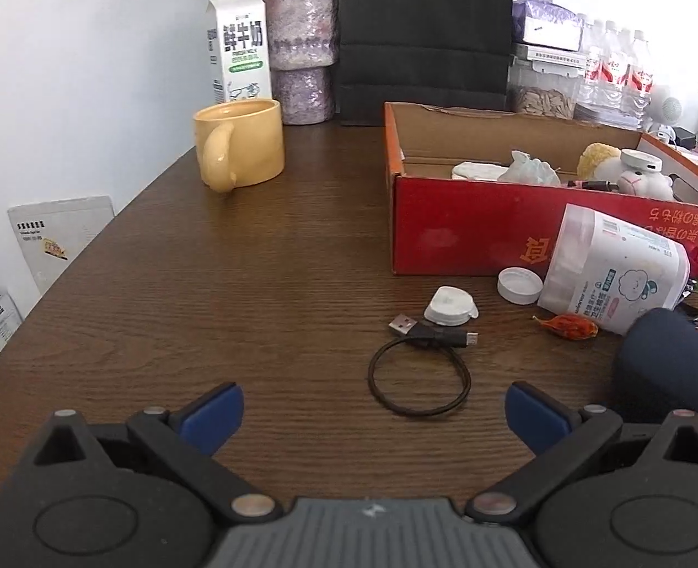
Prompt: Depth of the red cardboard box at [488, 230] from the viewer (centimetres)? Roughly is fine.
Response: 24

Prompt: Depth of the white cap at [519, 285] from the viewer (centimetres)? Roughly is fine.
Response: 25

Prompt: Depth of the plush toy at [626, 166] from the viewer (centimetres)? Roughly is fine.
Response: 28

Prompt: Depth of the yellow mug at [240, 150] from the viewer (centimetres)? Roughly is fine.
Response: 38

Prompt: Depth of the toppled white jar at [615, 269] from the viewer (centimetres)? Roughly is fine.
Response: 19

